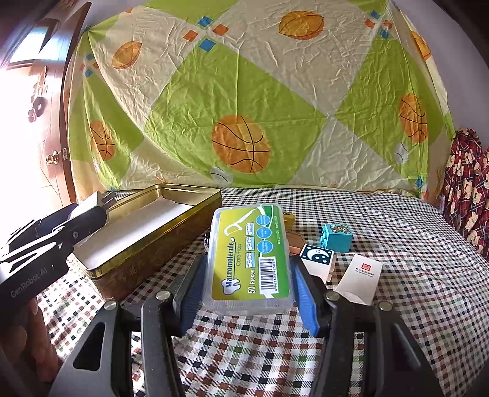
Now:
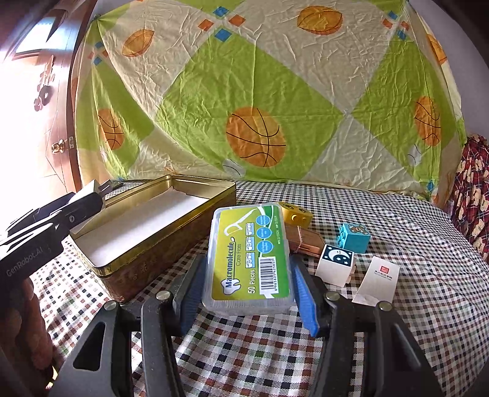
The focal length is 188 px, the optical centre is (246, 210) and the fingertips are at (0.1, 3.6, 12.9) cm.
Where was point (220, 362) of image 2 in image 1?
[216, 362]
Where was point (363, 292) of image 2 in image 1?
[342, 289]
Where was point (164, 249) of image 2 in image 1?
[151, 254]
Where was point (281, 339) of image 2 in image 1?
[275, 338]
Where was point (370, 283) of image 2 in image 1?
[350, 280]
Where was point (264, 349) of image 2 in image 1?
[258, 348]
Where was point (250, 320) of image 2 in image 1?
[243, 320]
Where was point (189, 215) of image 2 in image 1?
[174, 221]
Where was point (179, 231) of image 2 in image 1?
[165, 237]
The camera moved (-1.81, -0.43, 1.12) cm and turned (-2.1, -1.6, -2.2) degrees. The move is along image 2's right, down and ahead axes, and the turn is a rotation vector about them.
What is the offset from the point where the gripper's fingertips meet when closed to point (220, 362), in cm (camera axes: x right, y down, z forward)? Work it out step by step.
Same point in image 1: (216, 362)
Lens distortion: too large to triangulate
Depth ≈ 11.0 cm
Right of the camera ≈ -2.1 cm
Down from the camera ≈ 11.9 cm
Offset = (right, down, depth) - fingertips = (-2.1, 11.9, 11.0) - (0.1, 3.6, 12.9) = (-2.2, 8.3, -1.9) cm
Would closing now pinch that exact spot? no
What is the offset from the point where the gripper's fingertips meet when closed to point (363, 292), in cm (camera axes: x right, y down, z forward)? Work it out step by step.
Same point in image 1: (342, 289)
Lens distortion: too large to triangulate
Depth ≈ 14.0 cm
Right of the camera ≈ 11.0 cm
Down from the camera ≈ 7.7 cm
Offset = (right, down, depth) - fingertips = (11.0, 7.7, 14.0) - (0.1, 3.6, 12.9) = (10.9, 4.1, 1.1) cm
Would closing now pinch that exact spot? no
